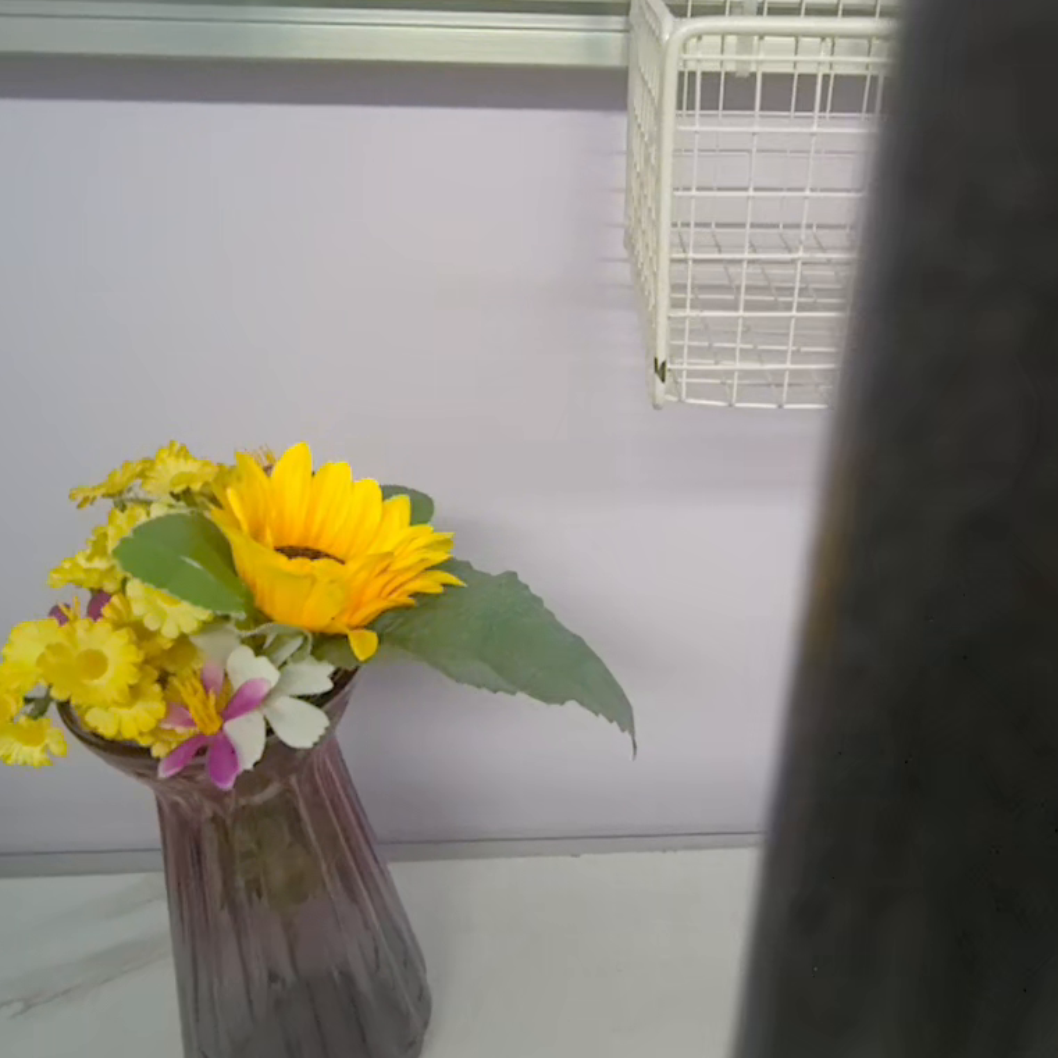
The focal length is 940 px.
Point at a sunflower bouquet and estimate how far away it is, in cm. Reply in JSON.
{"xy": [262, 572], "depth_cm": 24.7}
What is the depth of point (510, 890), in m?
0.51
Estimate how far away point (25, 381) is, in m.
0.40
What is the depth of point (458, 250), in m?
0.39
